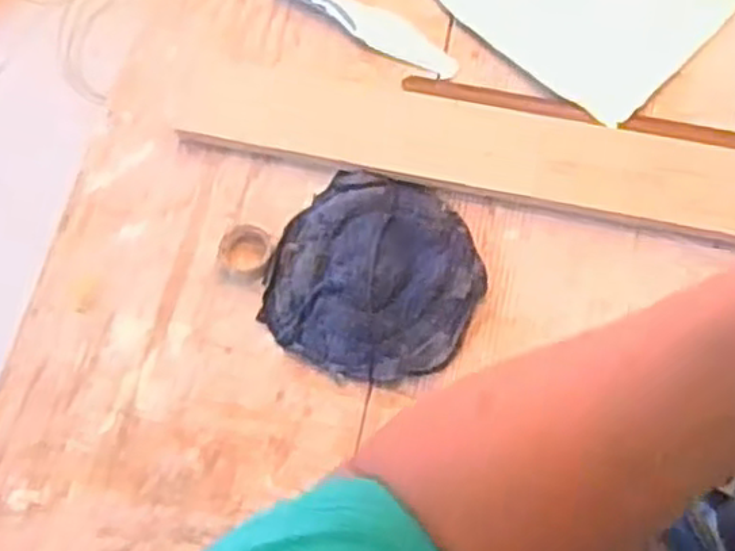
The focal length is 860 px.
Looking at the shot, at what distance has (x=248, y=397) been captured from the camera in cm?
70.1

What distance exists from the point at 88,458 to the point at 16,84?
141.0 centimetres

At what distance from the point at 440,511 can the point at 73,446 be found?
1.520 feet

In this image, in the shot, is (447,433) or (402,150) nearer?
(447,433)

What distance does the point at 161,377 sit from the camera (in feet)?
2.369

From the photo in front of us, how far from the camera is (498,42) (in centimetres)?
78.2

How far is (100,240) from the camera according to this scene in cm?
76.3

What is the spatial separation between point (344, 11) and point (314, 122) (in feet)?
0.387

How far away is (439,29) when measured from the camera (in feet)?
2.599

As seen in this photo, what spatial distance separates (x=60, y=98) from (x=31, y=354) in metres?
1.276

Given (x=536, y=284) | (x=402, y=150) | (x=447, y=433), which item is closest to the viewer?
(x=447, y=433)

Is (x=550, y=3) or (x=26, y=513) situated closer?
(x=26, y=513)

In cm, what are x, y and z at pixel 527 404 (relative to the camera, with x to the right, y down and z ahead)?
(5.8, 4.6, 30.6)

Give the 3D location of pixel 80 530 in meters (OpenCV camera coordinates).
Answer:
(-0.210, 0.189, 0.683)

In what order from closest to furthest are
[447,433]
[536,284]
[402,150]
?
[447,433]
[536,284]
[402,150]

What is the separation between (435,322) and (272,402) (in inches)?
5.60

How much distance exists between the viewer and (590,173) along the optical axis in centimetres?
70.9

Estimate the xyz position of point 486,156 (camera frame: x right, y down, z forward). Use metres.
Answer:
(0.105, -0.104, 0.739)

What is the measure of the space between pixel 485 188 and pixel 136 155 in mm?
312

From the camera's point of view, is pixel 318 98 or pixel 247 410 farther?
pixel 318 98

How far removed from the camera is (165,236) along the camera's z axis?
0.761 m

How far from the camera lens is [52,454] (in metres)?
0.711

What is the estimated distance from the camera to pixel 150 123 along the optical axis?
804 millimetres
